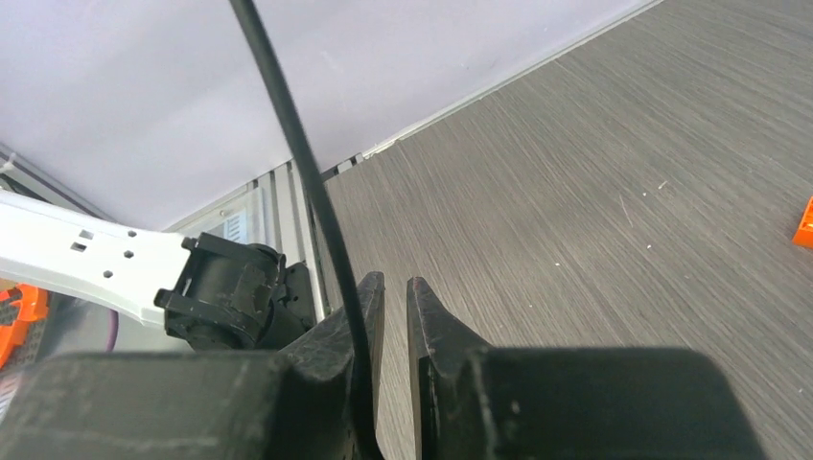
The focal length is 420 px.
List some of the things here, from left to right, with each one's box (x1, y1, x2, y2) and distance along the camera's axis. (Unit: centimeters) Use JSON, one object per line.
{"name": "orange plastic object", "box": [0, 284, 48, 368], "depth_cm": 59.5}
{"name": "orange plastic object", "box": [792, 197, 813, 248], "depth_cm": 29.0}

